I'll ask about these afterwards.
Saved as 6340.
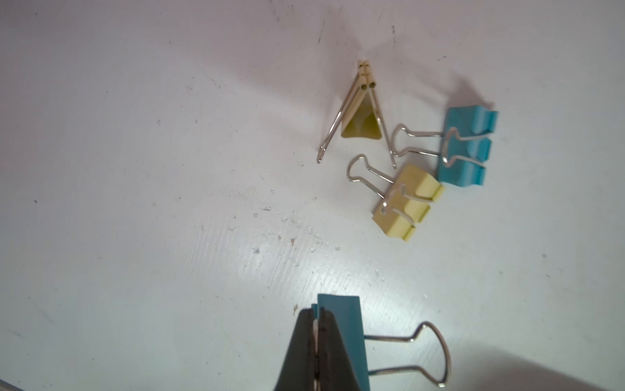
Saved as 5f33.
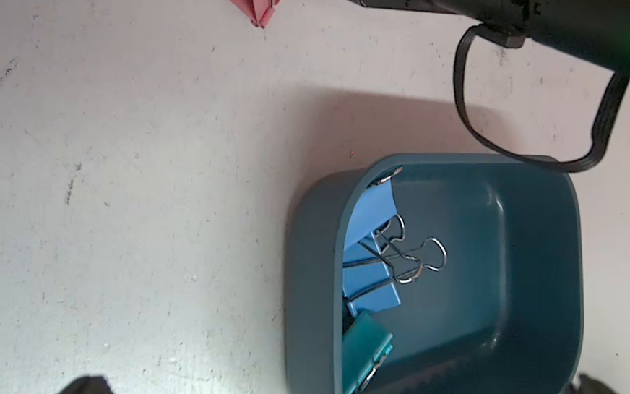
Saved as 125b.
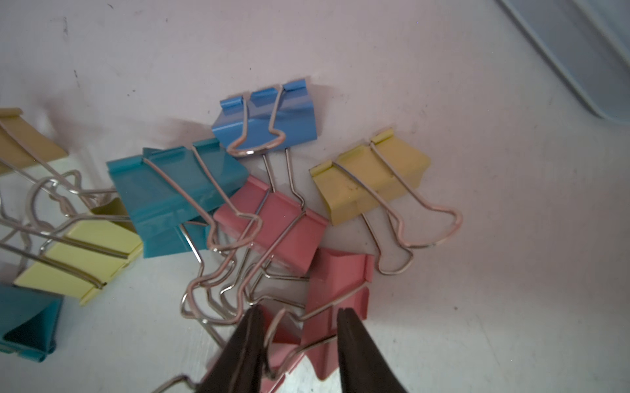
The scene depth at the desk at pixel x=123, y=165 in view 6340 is 0.216 m.
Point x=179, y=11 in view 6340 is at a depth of 0.184 m.
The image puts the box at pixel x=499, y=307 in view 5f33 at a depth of 0.414 m.
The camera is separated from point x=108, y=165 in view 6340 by 0.218 m.
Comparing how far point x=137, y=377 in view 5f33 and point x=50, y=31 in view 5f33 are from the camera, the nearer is point x=50, y=31 in view 5f33.
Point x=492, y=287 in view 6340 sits 0.200 m from the camera.
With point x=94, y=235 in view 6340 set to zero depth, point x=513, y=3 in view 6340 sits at -0.076 m.
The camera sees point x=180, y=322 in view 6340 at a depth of 0.244 m.
